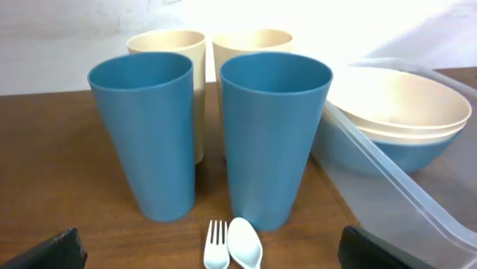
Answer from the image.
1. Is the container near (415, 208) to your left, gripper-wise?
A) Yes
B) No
B
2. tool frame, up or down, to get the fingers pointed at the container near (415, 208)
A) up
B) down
B
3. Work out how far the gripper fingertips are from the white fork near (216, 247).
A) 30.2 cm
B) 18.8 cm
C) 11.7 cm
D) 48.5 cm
B
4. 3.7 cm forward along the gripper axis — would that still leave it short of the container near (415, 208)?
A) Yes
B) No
A
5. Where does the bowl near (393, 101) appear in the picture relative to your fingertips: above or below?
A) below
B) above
B
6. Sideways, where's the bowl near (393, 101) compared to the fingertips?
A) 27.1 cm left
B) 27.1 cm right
B
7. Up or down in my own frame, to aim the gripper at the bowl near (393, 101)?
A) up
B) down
B
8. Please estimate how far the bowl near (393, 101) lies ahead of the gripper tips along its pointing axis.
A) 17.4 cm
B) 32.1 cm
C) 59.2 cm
B
